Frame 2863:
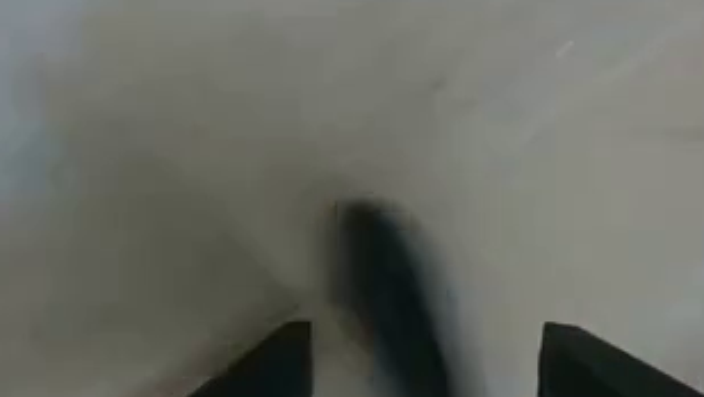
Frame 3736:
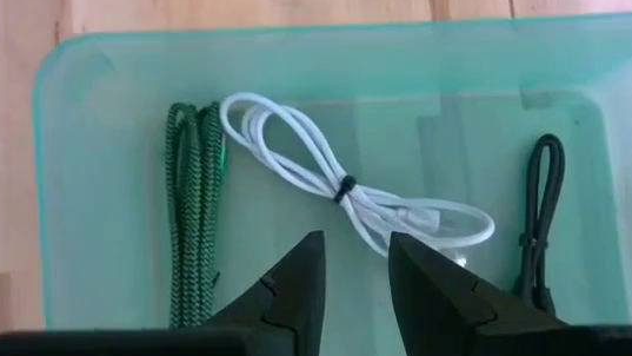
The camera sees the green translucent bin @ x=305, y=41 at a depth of 20 centimeters.
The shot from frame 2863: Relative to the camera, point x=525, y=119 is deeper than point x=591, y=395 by 3 centimeters.
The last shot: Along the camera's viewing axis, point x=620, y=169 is 20 centimeters out.
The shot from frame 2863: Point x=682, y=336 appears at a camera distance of 12 centimeters.
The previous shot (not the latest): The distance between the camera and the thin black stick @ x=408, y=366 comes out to 11 centimeters.
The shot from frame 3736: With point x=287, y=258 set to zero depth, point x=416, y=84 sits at 11 centimeters.
